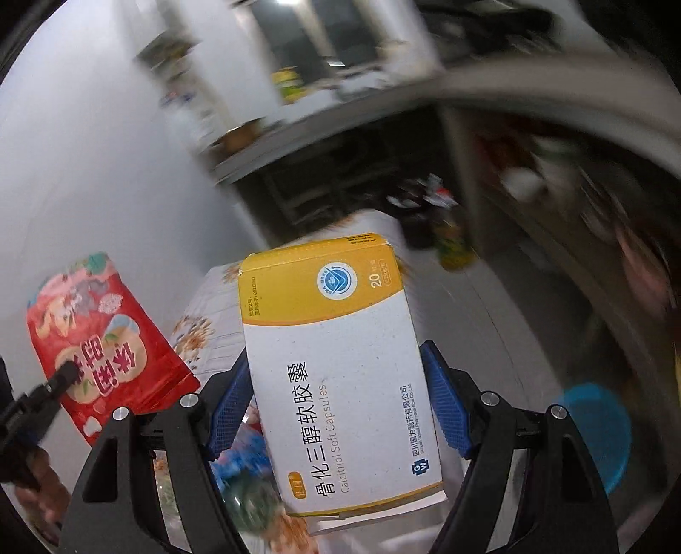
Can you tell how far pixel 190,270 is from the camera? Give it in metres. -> 0.789 metres
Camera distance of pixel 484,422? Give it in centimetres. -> 6.4 centimetres
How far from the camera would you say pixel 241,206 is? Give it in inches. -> 46.1 inches
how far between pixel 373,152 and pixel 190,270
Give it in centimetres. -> 105.3 centimetres
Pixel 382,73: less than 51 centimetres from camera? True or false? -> false
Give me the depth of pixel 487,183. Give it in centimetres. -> 77.9 centimetres
